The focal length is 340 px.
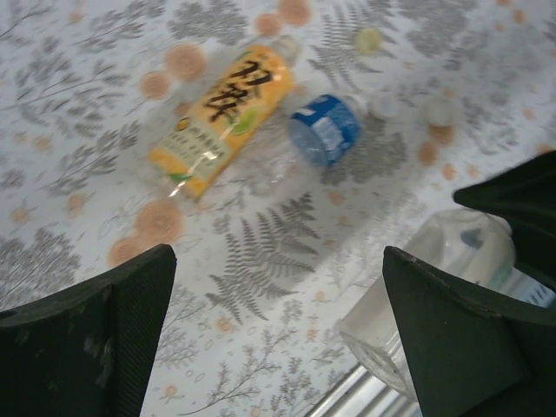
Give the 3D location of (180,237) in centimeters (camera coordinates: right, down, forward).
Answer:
(-9.5, 2.9, 34.3)

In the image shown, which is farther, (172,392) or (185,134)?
(172,392)

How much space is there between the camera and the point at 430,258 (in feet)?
0.81

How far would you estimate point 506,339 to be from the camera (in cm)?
6.8

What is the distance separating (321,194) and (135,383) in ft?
1.00

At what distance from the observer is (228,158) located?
316mm

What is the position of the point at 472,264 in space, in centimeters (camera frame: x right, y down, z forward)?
(13.6, 3.8, 23.3)

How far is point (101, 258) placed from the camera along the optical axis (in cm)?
32.3

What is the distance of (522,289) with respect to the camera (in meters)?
0.45

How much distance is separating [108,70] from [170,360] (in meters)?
0.29

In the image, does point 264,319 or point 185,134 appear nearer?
point 185,134

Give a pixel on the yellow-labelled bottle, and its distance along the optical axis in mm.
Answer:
[221,117], 302 mm

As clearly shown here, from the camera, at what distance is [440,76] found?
448mm

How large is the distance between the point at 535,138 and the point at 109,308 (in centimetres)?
58.9

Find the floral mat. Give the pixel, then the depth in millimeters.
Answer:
(261, 252), 364 millimeters

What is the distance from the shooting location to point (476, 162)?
452 mm

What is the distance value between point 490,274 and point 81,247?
13.58 inches

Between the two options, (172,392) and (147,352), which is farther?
(172,392)

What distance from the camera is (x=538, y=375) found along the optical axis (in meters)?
0.06
